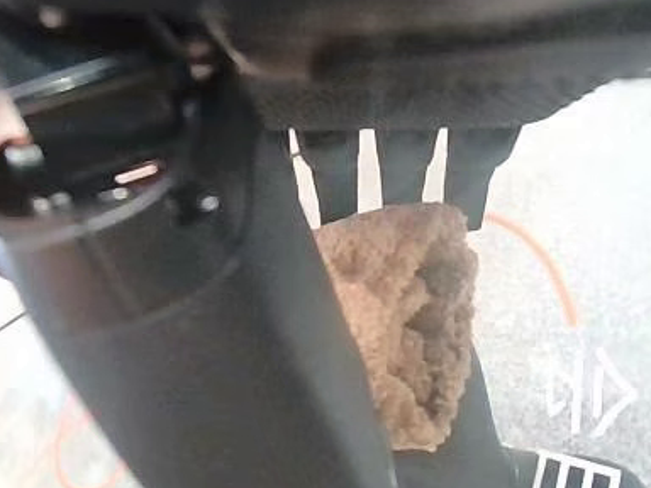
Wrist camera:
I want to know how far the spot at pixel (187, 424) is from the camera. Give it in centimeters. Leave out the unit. 6.5
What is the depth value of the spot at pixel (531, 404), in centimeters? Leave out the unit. 16.4
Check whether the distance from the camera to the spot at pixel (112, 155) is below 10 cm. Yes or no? Yes.
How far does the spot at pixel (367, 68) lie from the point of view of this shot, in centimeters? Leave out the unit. 5.8
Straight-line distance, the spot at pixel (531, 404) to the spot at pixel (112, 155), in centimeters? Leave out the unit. 15.5
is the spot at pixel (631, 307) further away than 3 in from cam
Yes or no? Yes.
